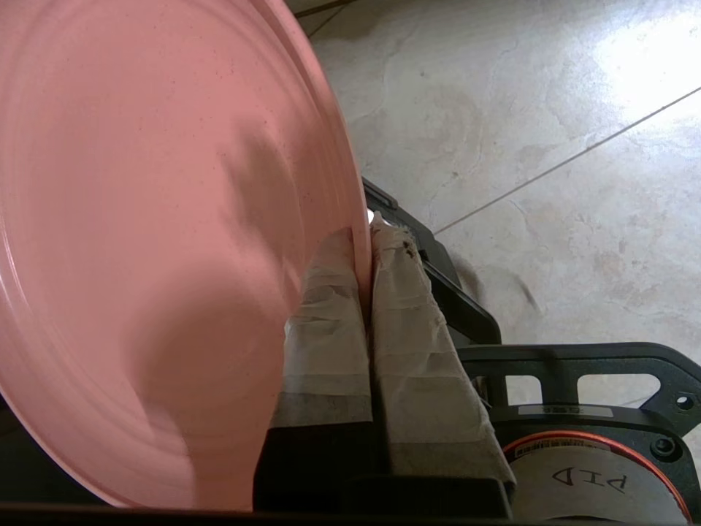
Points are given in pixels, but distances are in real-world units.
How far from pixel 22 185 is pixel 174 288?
0.255 feet

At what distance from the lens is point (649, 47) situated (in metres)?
0.55

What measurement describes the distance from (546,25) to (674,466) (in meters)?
0.53

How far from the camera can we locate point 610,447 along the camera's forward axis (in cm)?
20.7

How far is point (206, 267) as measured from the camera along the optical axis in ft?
0.63

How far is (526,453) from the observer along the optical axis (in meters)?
0.21

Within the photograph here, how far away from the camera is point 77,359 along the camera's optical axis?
0.20m

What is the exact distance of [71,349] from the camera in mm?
200

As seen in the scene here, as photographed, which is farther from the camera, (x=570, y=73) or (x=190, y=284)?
(x=570, y=73)

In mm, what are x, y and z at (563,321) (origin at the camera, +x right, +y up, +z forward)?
(288, -80, 657)

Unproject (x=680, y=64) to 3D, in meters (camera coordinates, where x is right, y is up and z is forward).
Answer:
(0.368, 0.221, 0.547)

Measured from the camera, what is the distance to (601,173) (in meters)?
0.60

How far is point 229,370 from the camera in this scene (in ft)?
0.63

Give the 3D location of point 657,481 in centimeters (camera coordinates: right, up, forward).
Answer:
(12.2, -8.7, 19.3)

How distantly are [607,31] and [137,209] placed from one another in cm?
58.3

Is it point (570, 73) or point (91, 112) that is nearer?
point (91, 112)

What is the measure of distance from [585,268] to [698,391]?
17.41 inches

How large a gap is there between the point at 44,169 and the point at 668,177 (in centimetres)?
63.8

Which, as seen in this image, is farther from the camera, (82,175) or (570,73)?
(570,73)

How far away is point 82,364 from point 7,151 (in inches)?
3.72

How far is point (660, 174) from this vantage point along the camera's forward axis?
1.901 feet
